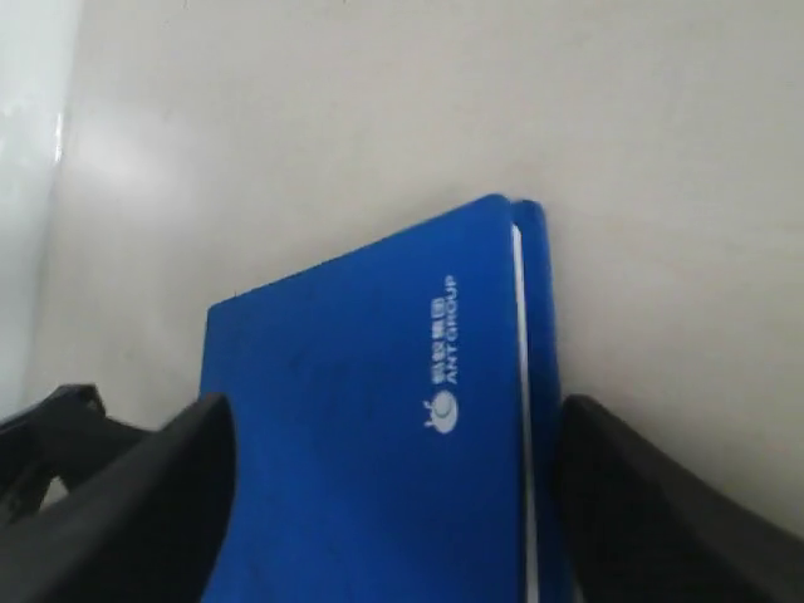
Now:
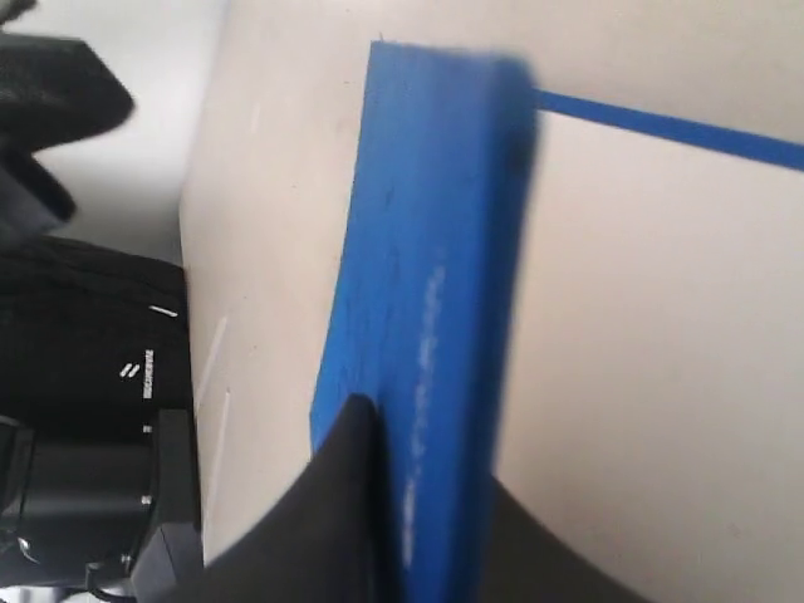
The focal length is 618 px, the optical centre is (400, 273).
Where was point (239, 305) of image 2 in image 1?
hidden
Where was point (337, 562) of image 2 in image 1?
on the gripper
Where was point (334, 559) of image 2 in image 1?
on the gripper
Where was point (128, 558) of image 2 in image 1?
out of view
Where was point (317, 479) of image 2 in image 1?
on the gripper
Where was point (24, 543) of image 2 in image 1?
out of view
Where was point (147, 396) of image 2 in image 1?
out of view
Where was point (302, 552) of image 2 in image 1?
on the gripper
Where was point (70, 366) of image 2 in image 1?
out of view
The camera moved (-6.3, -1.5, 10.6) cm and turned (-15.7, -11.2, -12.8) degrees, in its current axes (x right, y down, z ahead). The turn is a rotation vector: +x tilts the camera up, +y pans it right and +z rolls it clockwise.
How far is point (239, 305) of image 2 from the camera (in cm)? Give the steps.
In image 1: hidden, so can't triangulate
Depth by eye ≈ 47.8 cm
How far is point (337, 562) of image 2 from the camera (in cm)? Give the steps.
In image 1: it moves with the camera, so can't triangulate
Depth by eye ≈ 6.6 cm
